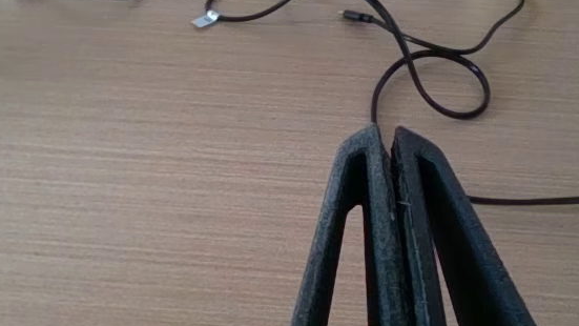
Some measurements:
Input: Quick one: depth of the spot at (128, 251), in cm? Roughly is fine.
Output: 34 cm
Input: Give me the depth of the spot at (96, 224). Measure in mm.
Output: 349 mm
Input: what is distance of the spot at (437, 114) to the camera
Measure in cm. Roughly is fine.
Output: 40 cm
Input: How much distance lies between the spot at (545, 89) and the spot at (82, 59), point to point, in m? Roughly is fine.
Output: 0.29 m
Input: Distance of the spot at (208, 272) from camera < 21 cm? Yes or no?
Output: no
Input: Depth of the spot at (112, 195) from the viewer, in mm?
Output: 362 mm
